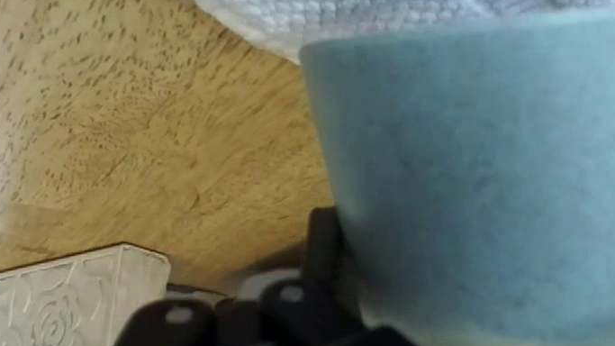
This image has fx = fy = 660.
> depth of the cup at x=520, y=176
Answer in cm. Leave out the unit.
11.3
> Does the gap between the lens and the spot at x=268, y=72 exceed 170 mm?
yes
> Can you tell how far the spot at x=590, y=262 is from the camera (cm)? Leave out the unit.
11.8
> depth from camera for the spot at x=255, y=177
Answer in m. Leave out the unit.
0.339
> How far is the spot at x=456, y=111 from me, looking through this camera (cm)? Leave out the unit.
11.2
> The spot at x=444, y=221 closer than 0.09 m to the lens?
no
